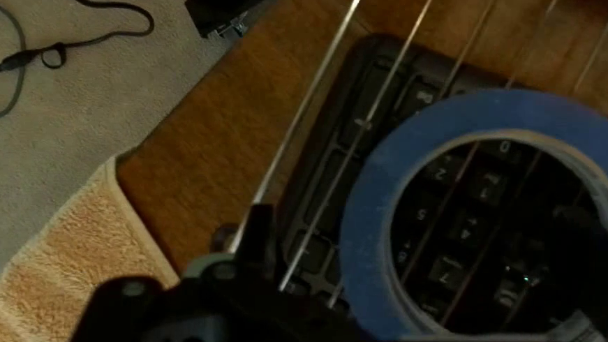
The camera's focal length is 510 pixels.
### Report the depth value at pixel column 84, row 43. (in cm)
117.8

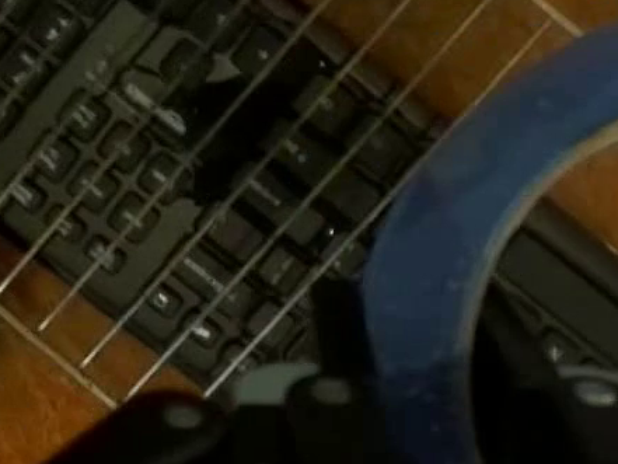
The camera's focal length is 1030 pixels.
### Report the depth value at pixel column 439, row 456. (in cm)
14.7

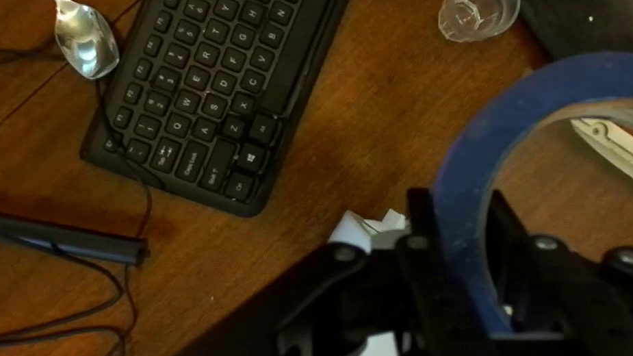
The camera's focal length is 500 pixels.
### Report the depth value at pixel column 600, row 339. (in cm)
8.3

